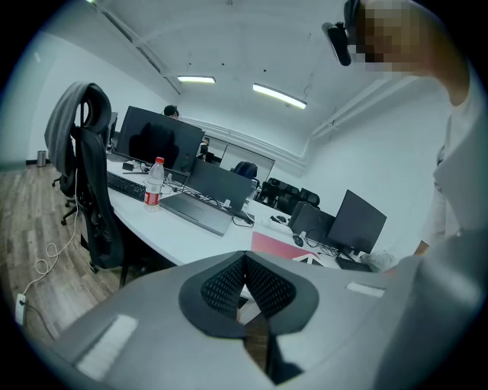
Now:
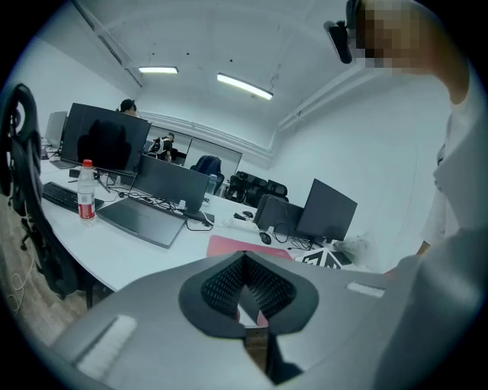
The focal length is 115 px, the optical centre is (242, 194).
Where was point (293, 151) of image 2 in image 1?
[326, 160]
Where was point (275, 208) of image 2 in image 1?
[309, 214]
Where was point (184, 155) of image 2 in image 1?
[220, 160]
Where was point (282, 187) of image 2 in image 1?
[315, 196]
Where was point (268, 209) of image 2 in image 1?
[302, 215]
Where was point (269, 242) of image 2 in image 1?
[301, 245]
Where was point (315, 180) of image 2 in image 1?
[348, 191]
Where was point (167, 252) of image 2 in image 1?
[221, 239]
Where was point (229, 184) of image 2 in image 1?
[260, 190]
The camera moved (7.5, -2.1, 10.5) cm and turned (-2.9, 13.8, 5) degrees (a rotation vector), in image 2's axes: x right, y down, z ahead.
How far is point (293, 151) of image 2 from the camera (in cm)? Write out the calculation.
Same point in image 1: (326, 160)
Lens distortion: too large to triangulate
Depth: about 260.9 cm
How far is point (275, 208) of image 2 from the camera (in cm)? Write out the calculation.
Same point in image 1: (309, 214)
Lens distortion: too large to triangulate
Depth: about 75.3 cm
